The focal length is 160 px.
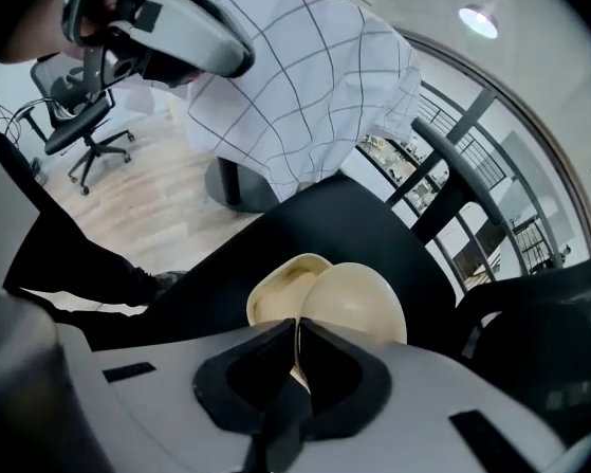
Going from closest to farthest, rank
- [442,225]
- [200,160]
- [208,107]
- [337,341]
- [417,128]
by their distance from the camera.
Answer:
[337,341]
[208,107]
[417,128]
[442,225]
[200,160]

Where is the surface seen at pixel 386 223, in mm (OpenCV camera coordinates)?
(182, -26, 292)

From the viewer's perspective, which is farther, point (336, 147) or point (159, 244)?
point (159, 244)

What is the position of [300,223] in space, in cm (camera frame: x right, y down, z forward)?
(0.9, -2.1, 26.8)

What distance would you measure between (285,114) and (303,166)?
11.6cm

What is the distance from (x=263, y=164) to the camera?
0.31 meters

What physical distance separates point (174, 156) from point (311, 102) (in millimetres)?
1092

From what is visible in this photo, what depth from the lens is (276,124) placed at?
237 millimetres

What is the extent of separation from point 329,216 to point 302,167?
0.416 ft

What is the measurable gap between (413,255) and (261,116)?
371 millimetres

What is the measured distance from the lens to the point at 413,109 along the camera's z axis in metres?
0.30

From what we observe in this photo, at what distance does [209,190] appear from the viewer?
30.14 inches

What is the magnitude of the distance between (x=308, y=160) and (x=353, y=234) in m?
0.18

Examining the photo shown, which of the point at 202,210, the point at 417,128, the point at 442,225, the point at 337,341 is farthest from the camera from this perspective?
the point at 202,210

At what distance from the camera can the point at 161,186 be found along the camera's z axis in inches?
28.80

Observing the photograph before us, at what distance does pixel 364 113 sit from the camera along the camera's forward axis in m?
0.23

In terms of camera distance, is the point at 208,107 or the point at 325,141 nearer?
the point at 208,107

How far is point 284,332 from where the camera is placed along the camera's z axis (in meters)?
0.09

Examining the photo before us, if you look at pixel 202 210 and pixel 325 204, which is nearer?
pixel 325 204

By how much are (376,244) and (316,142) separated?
22.4 centimetres

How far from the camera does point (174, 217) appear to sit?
26.55 inches

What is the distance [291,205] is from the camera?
0.28m

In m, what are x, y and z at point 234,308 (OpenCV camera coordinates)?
(-0.084, 0.097, 0.198)
